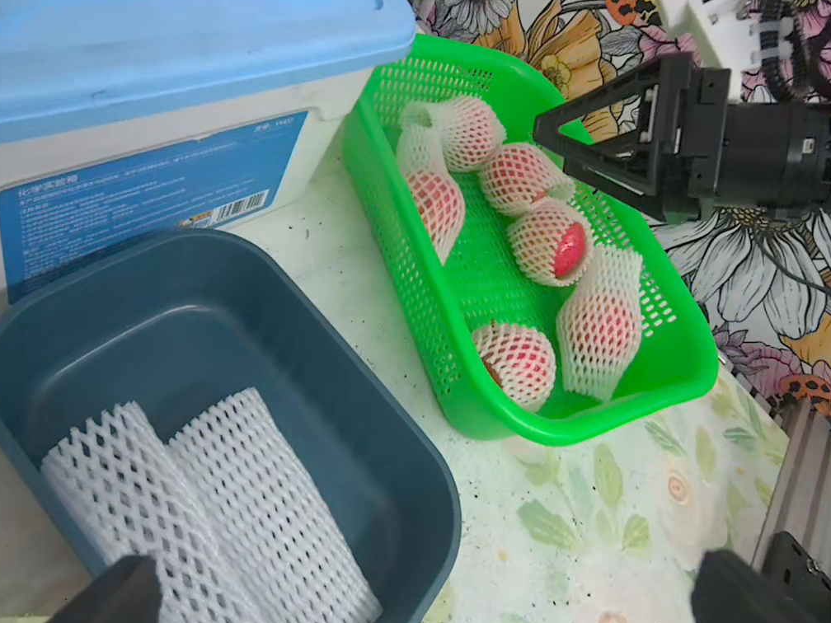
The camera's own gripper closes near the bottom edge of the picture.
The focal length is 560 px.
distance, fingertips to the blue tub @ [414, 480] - 0.26 m
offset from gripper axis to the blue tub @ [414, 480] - left: 0.01 m, down: 0.17 m
